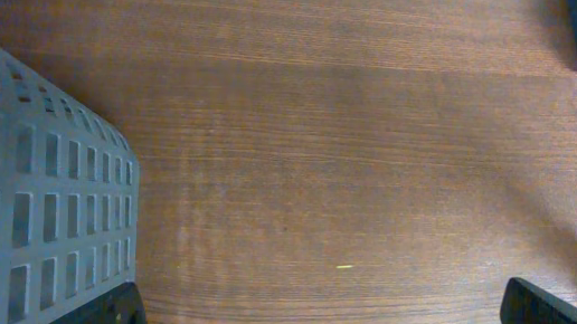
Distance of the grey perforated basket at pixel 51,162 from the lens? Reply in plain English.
From the viewpoint of this photo, the grey perforated basket at pixel 51,162 is 20.2 centimetres away.
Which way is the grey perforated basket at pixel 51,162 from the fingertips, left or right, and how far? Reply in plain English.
In the left-right direction, the grey perforated basket at pixel 51,162 is displaced from the claw by 15.3 centimetres to the left.
